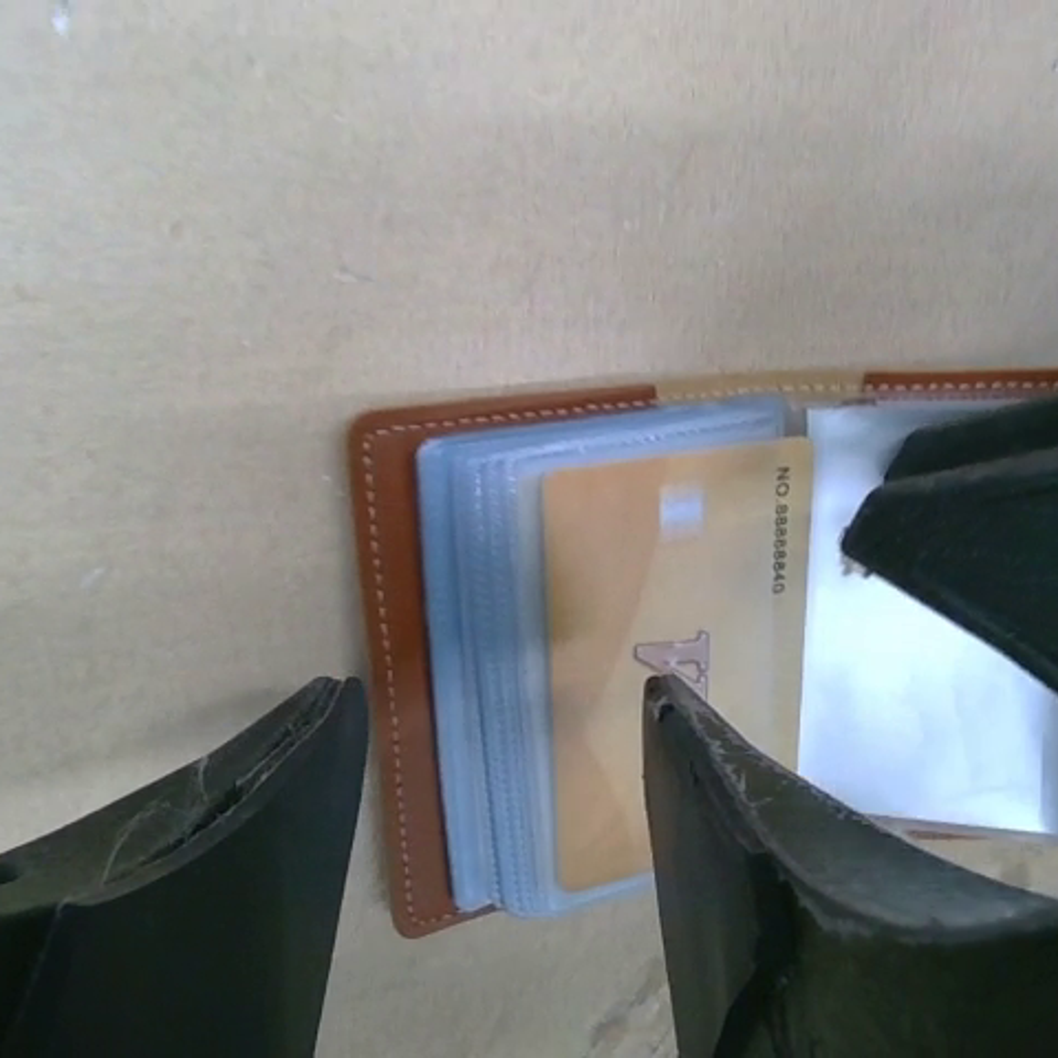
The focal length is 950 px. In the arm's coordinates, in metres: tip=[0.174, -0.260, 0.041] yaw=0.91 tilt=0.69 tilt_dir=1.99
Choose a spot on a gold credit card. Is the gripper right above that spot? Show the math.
Gold credit card: pixel (675, 530)
Where the gripper would land: (460, 651)
Gap right in the picture ≈ 0.039 m
Gap up in the picture ≈ 0.020 m
Picture right, in the arm's axes = (cos(yaw), sin(yaw)) = (cos(0.91), sin(0.91)) = (0.614, 0.790)
Picture up, in the arm's axes = (-sin(yaw), cos(yaw)) = (-0.790, 0.614)
Move = gap right × picture right + gap up × picture up = 0.039 × (0.614, 0.790) + 0.020 × (-0.790, 0.614) = (0.008, 0.043) m
New position = tip + move = (0.174, -0.260) + (0.008, 0.043) = (0.182, -0.217) m
Distance to move = √(0.008² + 0.043²) = 0.044 m
Lined up (within 0.02 m)? 0.044 ≥ 0.02, so no
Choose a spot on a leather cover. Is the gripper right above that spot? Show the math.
Leather cover: pixel (389, 430)
Where the gripper would land: (460, 651)
Gap right in the picture ≈ -0.010 m
Gap up in the picture ≈ 0.039 m
Picture right, in the arm's axes = (cos(yaw), sin(yaw)) = (cos(0.91), sin(0.91)) = (0.614, 0.790)
Picture up, in the arm's axes = (-sin(yaw), cos(yaw)) = (-0.790, 0.614)
Move = gap right × picture right + gap up × picture up = -0.010 × (0.614, 0.790) + 0.039 × (-0.790, 0.614) = (-0.037, 0.016) m
New position = tip + move = (0.174, -0.260) + (-0.037, 0.016) = (0.137, -0.244) m
Distance to move = √((-0.037)² + 0.016²) = 0.040 m
Lined up (within 0.02 m)? 0.040 ≥ 0.02, so no
